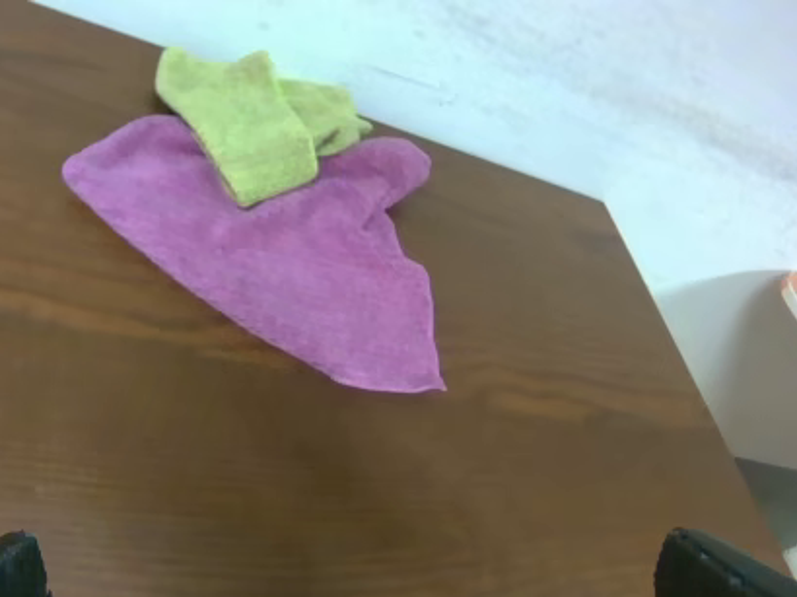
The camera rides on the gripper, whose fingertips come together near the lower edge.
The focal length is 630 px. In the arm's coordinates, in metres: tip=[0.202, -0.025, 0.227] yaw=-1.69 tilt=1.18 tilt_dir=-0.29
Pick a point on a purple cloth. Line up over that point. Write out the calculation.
Purple cloth: at (296, 263)
Spot straight below the gripper: below the picture
Gap right in the picture ≈ 0.052 m
Gap up in the picture ≈ 0.325 m
Picture right, in the arm's axes = (cos(yaw), sin(yaw)) = (cos(-1.69), sin(-1.69)) = (-0.119, -0.993)
Picture up, in the arm's axes = (-sin(yaw), cos(yaw)) = (0.993, -0.119)
Move = gap right * picture right + gap up * picture up = 0.052 * (-0.119, -0.993) + 0.325 * (0.993, -0.119) = (0.317, -0.090) m
Goal = tip + move = (0.202, -0.025) + (0.317, -0.090) = (0.519, -0.115) m
Length of the move = sqrt(0.317^2 + (-0.090)^2) = 0.330 m
Lined up before moving (within 0.02 m)? 0.330 >= 0.02, so no
